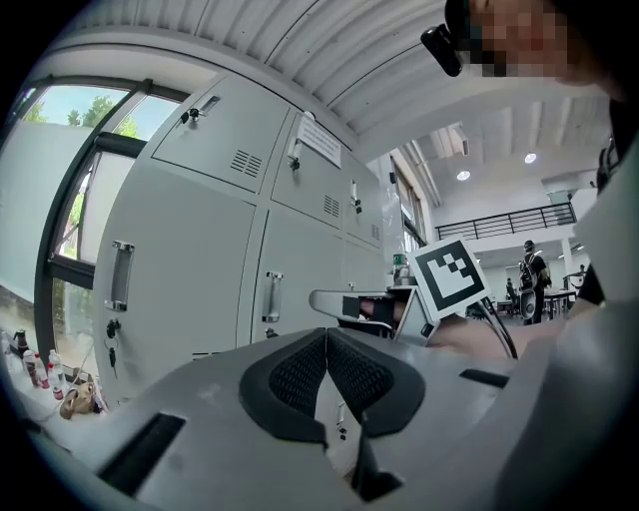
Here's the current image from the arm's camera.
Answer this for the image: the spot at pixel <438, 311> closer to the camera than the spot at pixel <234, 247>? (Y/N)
Y.
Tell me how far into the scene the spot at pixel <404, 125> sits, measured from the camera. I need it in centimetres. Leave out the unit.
104.6
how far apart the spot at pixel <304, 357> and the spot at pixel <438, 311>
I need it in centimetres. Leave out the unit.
10.9
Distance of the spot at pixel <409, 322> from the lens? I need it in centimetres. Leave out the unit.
10.9
